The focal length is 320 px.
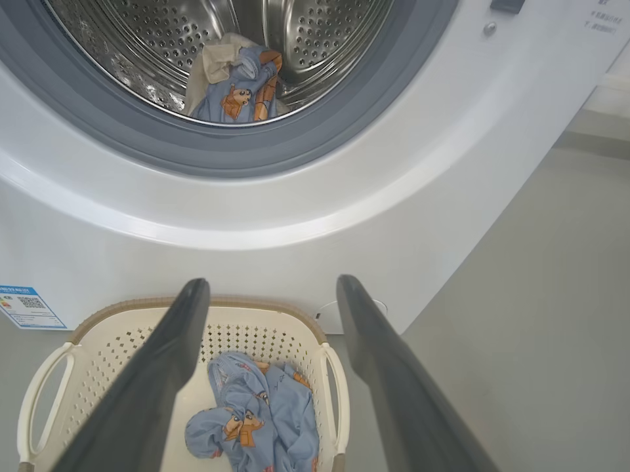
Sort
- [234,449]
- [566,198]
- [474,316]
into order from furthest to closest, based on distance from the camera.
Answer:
[566,198]
[474,316]
[234,449]

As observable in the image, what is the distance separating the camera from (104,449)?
0.050 m

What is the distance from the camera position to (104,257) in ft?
1.045

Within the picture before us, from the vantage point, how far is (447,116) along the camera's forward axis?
27.2 centimetres

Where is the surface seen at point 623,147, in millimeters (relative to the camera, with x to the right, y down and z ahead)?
(1087, -312, 1174)

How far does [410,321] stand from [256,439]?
276 millimetres

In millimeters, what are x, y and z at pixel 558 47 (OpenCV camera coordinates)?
(167, -130, 225)

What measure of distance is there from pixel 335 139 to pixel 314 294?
21.2cm

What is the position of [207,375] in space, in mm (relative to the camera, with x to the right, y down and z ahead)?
(-151, 196, 435)

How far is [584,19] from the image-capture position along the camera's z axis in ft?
0.698

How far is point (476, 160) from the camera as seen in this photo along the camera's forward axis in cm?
28.8

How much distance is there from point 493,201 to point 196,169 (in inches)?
11.31

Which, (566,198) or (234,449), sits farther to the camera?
(566,198)

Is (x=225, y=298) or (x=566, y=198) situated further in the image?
(x=566, y=198)

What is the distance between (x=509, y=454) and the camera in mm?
440

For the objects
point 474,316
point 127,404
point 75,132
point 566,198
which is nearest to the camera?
point 127,404

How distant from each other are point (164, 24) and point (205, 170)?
34.9cm

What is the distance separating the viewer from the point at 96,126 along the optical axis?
0.775 feet

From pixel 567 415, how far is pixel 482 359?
0.437ft

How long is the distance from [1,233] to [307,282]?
0.326m

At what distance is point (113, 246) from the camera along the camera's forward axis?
1.009ft

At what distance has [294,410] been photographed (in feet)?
1.223
